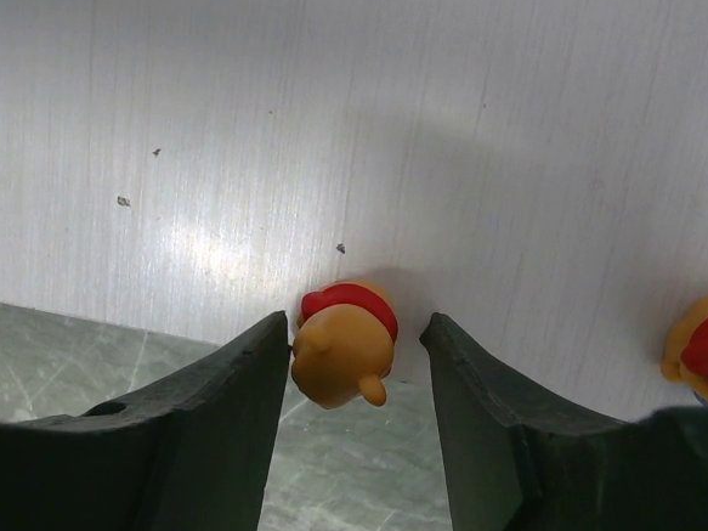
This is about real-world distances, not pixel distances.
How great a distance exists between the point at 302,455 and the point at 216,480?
0.533ft

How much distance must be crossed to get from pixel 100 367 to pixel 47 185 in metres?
0.119

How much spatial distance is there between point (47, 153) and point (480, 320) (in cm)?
15.2

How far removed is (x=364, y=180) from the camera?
0.480ft

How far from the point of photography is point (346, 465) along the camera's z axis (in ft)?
0.774

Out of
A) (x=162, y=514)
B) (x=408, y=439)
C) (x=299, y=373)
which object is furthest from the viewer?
(x=408, y=439)

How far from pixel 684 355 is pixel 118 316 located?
0.176 metres

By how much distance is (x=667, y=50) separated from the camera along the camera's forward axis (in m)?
0.127

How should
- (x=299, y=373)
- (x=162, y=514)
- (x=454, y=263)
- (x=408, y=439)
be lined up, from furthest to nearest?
1. (x=408, y=439)
2. (x=454, y=263)
3. (x=299, y=373)
4. (x=162, y=514)

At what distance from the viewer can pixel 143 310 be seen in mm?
167

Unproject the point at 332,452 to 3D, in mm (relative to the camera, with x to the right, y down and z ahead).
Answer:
(-11, 92, 236)

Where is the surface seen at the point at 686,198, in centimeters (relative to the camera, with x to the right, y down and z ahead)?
(9.6, -1.9, 13.2)

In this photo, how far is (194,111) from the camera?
0.151 m

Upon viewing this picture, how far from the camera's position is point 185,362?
24.0 cm

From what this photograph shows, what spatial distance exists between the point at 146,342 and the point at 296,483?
10.4 cm

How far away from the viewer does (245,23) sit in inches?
5.66

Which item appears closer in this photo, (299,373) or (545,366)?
(299,373)

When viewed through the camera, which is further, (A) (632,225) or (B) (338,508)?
(B) (338,508)

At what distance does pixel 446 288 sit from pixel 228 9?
107mm

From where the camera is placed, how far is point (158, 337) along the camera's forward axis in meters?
0.240

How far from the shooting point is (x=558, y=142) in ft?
0.444

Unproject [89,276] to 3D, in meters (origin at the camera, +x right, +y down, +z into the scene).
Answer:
(-0.091, 0.004, 0.168)

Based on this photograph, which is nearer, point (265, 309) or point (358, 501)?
point (265, 309)
